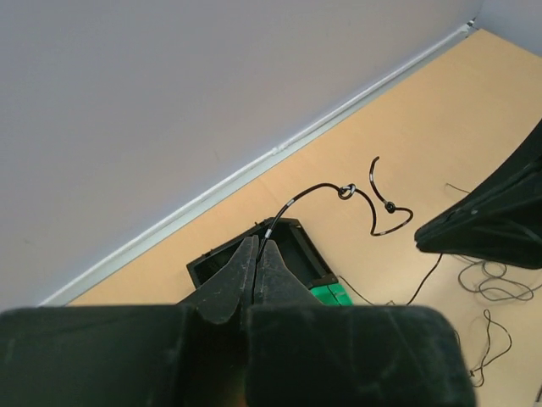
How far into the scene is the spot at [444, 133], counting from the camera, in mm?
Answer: 602 millimetres.
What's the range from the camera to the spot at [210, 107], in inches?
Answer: 19.2 inches.
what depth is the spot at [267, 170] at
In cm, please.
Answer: 61.8 centimetres.
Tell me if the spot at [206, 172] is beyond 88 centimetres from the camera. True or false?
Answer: False.
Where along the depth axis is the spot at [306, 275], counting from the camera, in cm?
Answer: 51.1 centimetres.
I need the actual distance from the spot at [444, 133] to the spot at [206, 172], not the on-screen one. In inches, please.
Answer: 17.2 inches.
